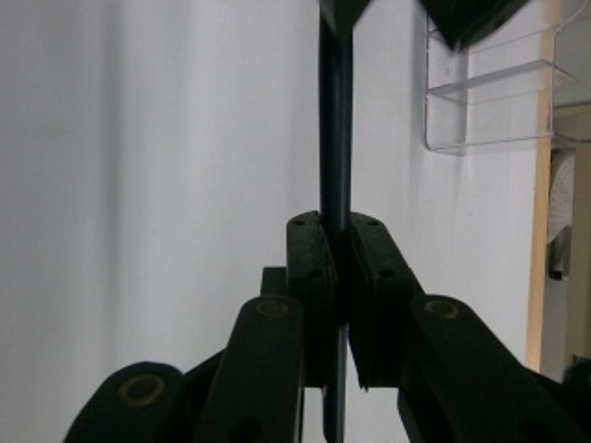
camera depth of the spot at 78,111 = 0.156 metres
the spot at 361,137 camera distance = 0.254 metres
closest between the spot at 277,95 and the spot at 56,362 = the spot at 56,362
measured depth of the spot at 200,50 = 0.186 metres
distance camera to the spot at 111,336 = 0.166 metres
distance the spot at 200,50 to the spot at 111,336 = 0.133 metres
